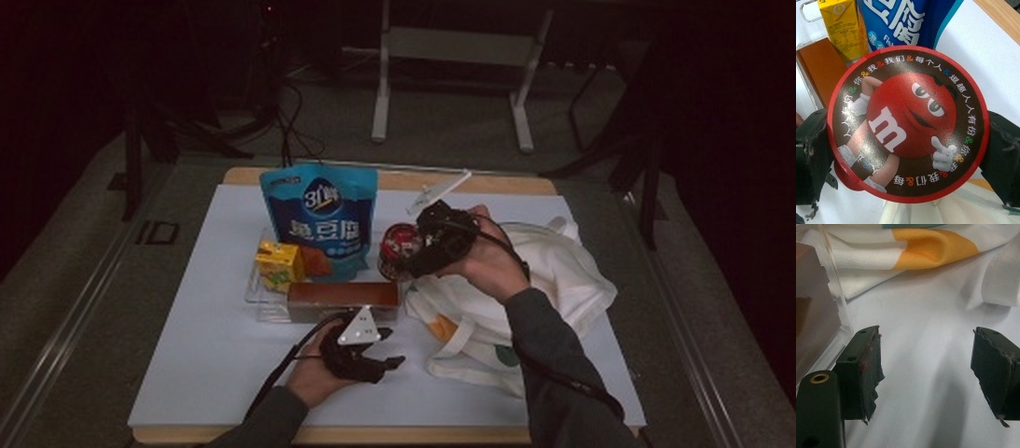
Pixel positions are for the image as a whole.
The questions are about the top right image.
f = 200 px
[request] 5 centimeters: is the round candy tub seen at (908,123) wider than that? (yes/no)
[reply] yes
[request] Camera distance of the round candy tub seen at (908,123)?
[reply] about 3.3 inches
